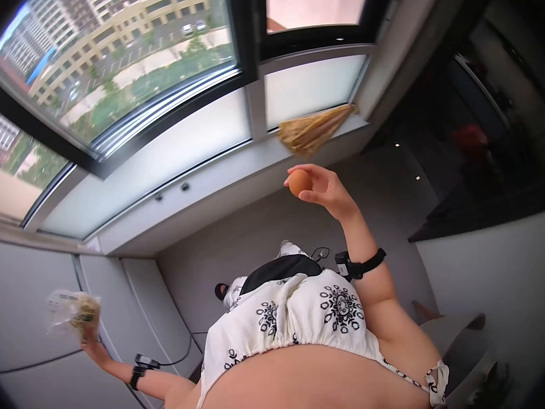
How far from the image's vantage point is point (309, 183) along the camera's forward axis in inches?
14.91

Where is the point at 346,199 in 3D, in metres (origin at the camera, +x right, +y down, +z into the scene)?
(0.136, -0.009, 0.368)

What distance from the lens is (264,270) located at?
55.8cm

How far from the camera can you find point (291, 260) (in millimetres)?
564

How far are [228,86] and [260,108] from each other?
13.16 inches

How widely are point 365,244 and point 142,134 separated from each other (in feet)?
1.880

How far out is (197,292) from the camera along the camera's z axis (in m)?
1.353

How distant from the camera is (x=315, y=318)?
0.230 meters

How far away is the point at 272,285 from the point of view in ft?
1.313

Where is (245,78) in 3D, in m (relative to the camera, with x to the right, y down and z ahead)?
(-0.068, -0.329, 0.473)

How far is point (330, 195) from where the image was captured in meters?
0.364

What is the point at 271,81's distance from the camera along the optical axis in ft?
2.156

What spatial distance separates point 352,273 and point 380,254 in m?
0.076

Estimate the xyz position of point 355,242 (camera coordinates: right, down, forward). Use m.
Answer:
(0.167, 0.076, 0.392)

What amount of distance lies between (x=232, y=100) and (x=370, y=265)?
0.693 metres

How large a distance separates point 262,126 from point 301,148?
0.685ft

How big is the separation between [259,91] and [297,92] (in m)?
0.198

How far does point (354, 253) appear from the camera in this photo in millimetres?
398
